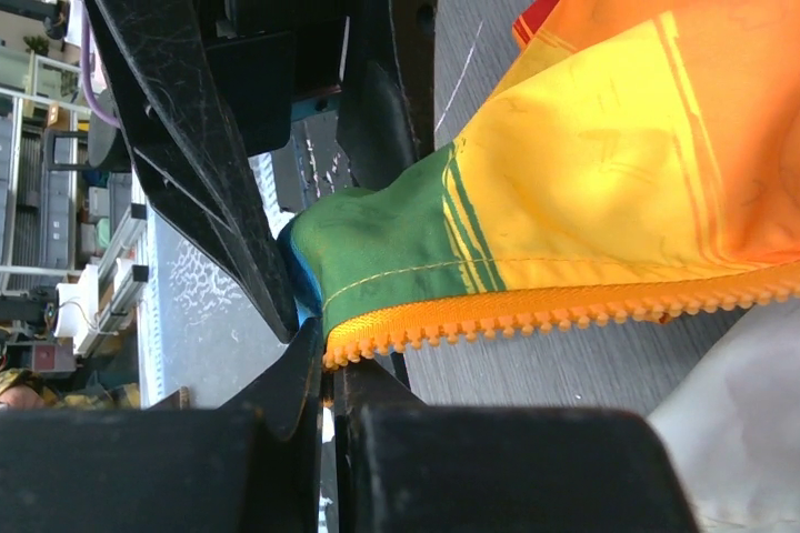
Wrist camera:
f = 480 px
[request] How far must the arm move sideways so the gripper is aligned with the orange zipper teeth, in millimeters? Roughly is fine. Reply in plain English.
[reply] 45mm to the right to line up with the orange zipper teeth.
